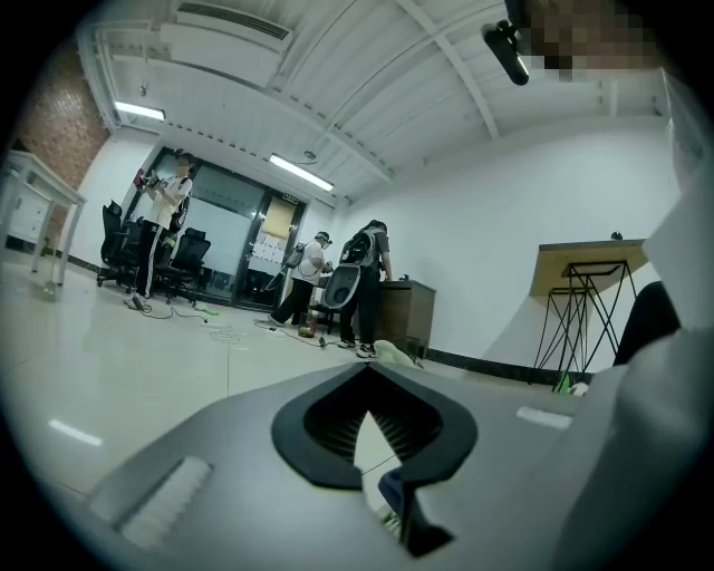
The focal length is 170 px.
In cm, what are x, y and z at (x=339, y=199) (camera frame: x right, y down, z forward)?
(-49.4, -194.1, 361.6)

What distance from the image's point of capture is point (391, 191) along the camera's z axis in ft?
8.714

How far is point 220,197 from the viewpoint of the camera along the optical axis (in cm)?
244.2

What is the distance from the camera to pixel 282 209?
3.227m

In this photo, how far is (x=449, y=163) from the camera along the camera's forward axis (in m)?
1.907

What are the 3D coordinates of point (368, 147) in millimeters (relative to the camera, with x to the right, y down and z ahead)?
(120, -2169, 2260)

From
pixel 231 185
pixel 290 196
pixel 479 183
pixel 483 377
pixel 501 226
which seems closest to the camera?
pixel 483 377

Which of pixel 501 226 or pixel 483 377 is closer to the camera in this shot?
pixel 483 377

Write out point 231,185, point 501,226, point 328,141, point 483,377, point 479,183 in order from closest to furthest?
point 483,377 < point 501,226 < point 479,183 < point 328,141 < point 231,185

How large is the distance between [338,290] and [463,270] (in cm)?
126.7

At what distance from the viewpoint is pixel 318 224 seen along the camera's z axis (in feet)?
11.380

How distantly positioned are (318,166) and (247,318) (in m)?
2.896

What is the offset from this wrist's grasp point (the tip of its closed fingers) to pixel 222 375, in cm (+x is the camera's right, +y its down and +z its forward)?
(-62.7, 35.9, 46.0)

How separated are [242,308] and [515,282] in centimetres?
391.5

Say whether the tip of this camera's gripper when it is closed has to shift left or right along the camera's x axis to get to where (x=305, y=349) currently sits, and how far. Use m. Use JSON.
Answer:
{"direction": "left", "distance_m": 0.477}

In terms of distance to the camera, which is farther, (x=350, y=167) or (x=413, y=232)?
(x=350, y=167)

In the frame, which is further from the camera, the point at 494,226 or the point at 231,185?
the point at 231,185

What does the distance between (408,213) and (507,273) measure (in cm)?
151.2

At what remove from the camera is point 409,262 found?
6.791ft

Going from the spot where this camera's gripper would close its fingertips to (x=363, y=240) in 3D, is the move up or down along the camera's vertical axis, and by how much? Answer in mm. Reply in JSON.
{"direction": "up", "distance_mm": 479}

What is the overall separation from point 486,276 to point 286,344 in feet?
6.346

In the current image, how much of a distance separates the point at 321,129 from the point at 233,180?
2135 mm

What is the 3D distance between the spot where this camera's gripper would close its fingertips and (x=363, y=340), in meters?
1.468

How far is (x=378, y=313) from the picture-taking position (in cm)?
166.1

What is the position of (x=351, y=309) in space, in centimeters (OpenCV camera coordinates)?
(-9.7, 27.9, 176.5)

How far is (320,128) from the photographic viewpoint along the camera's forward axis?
5.900 ft

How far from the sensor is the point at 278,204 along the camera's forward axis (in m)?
3.164
